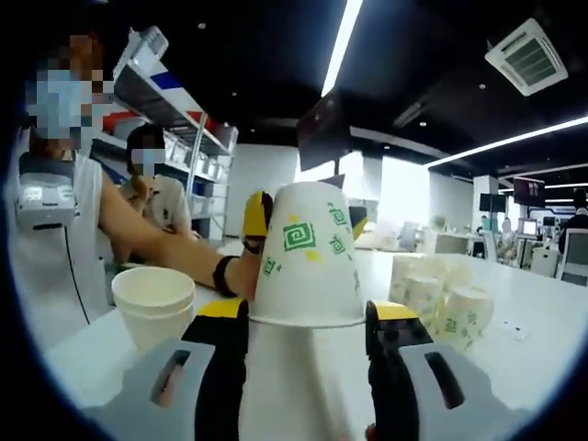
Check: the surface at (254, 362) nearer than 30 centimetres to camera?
Yes.
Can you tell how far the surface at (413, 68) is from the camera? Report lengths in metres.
Somewhere near 1.830 metres.
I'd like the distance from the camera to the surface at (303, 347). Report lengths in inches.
I'd estimate 7.5 inches.
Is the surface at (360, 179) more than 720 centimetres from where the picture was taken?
No.
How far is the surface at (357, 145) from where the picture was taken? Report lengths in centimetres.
484.5 centimetres.
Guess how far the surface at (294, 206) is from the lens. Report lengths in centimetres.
The depth is 11.5 centimetres.
